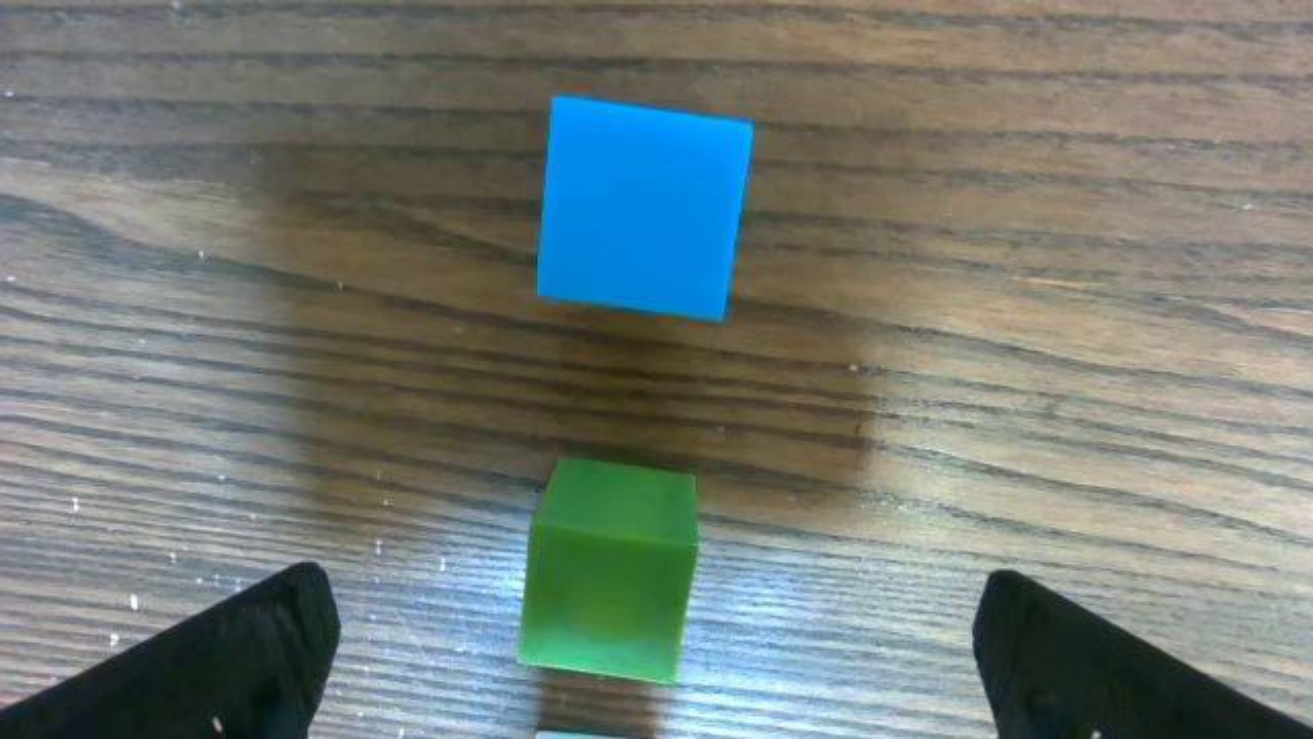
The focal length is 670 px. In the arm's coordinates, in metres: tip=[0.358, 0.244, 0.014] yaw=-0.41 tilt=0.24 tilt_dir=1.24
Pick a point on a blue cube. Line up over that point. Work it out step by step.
Blue cube: pixel (645, 165)
Spot straight below the gripper: (655, 575)
Gap right in the picture ≈ -0.003 m
Gap up in the picture ≈ 0.059 m
Picture right, in the arm's axes = (cos(yaw), sin(yaw)) = (cos(-0.41), sin(-0.41)) = (0.917, -0.399)
Picture up, in the arm's axes = (-sin(yaw), cos(yaw)) = (0.399, 0.917)
Move = gap right * picture right + gap up * picture up = -0.003 * (0.917, -0.399) + 0.059 * (0.399, 0.917) = (0.021, 0.055) m
Goal = tip + move = (0.358, 0.244) + (0.021, 0.055) = (0.379, 0.299) m
Distance to move = sqrt(0.021^2 + 0.055^2) = 0.059 m
Lined up before moving (within 0.02 m)? 0.059 >= 0.02, so no
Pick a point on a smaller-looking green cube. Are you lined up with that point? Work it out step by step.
Smaller-looking green cube: pixel (612, 534)
Spot straight below the gripper: (655, 575)
Gap right in the picture ≈ -0.007 m
Gap up in the picture ≈ 0.006 m
Picture right, in the arm's axes = (cos(yaw), sin(yaw)) = (cos(-0.41), sin(-0.41)) = (0.917, -0.399)
Picture up, in the arm's axes = (-sin(yaw), cos(yaw)) = (0.399, 0.917)
Move = gap right * picture right + gap up * picture up = -0.007 * (0.917, -0.399) + 0.006 * (0.399, 0.917) = (-0.004, 0.008) m
Goal = tip + move = (0.358, 0.244) + (-0.004, 0.008) = (0.354, 0.252) m
Distance to move = sqrt((-0.004)^2 + 0.008^2) = 0.009 m
Lined up (within 0.02 m)? 0.009 < 0.02, so yes
